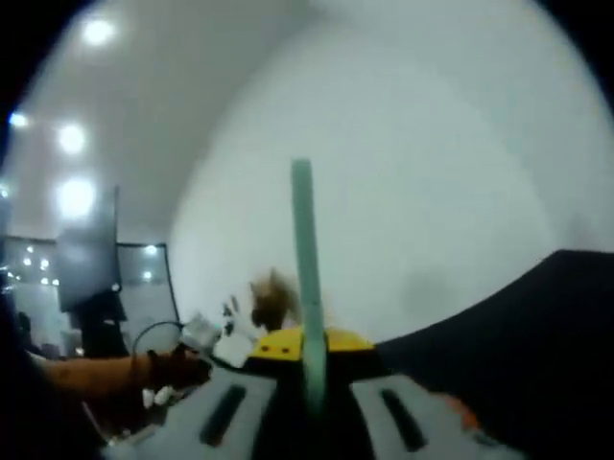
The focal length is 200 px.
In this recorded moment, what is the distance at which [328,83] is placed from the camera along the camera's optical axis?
0.684 metres

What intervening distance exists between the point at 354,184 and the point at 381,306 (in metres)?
0.384

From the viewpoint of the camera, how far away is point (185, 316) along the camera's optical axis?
1.681 meters

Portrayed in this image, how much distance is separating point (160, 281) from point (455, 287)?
2.811 m

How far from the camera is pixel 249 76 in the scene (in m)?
1.068

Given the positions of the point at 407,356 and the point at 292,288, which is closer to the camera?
the point at 407,356

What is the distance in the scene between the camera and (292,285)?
2.496ft

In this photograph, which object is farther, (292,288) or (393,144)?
(292,288)

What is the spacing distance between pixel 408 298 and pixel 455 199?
0.299 metres

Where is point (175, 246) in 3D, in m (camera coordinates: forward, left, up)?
(1.845, 1.571, -0.180)

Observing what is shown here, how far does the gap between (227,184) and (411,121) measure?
1015 millimetres

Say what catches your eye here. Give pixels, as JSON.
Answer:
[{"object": "thin green broom", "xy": [307, 278]}]

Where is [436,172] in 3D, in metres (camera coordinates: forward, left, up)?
(0.462, -0.330, 0.157)

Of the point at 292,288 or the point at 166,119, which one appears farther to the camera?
the point at 166,119

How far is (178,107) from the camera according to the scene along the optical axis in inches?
39.06

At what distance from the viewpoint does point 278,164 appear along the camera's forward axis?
0.831 meters

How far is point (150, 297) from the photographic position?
1722 mm

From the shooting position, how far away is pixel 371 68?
1.849ft
